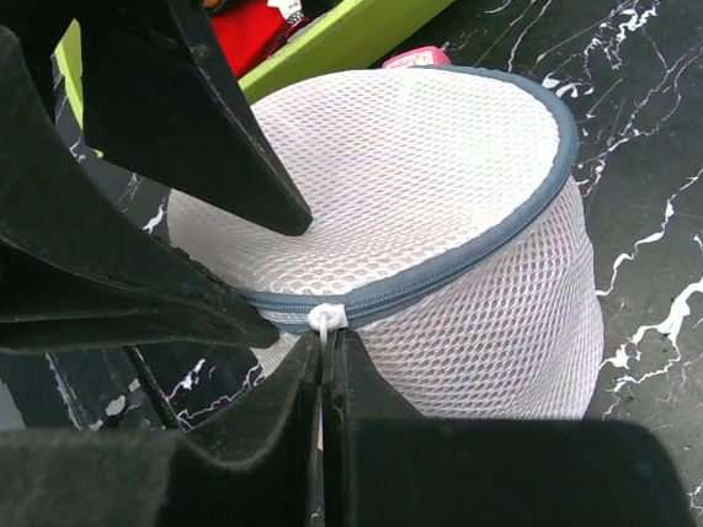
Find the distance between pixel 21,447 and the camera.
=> Close to 33 millimeters.
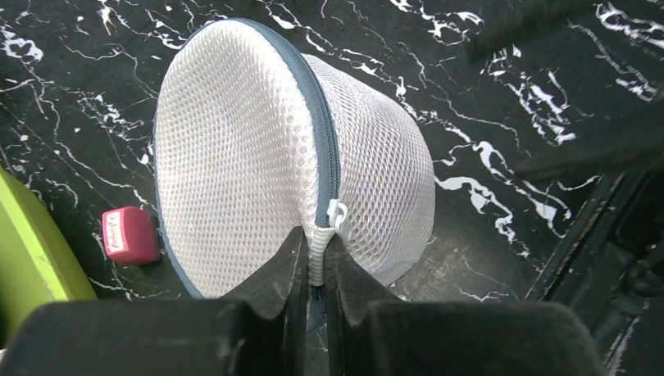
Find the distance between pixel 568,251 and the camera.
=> Close to 316 millimeters.
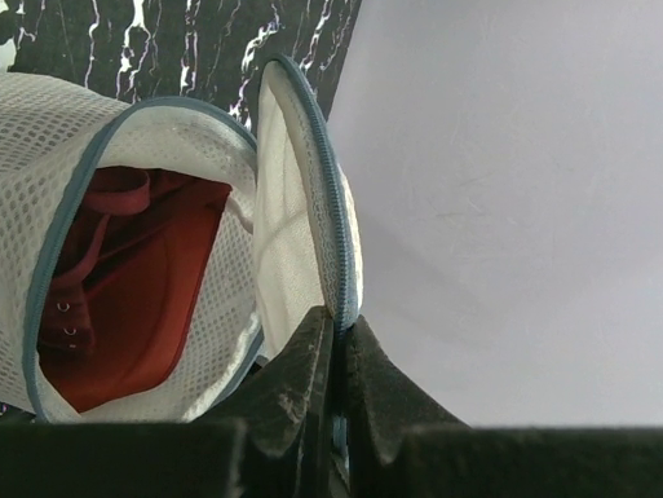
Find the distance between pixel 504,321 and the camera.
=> Close to 751 millimeters.
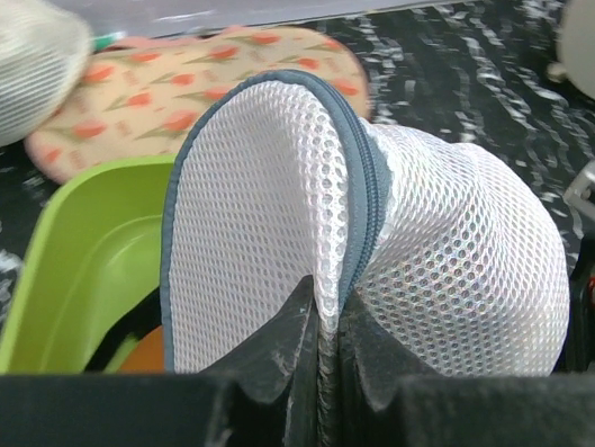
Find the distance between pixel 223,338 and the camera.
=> Close to 175 millimeters.
